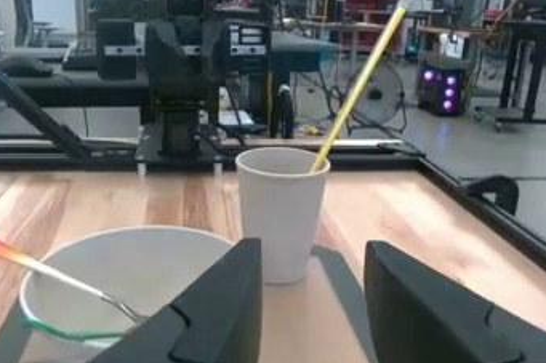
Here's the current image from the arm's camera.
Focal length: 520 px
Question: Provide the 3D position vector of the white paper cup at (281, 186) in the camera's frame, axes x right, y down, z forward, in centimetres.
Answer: (1.3, 1.0, 42.9)

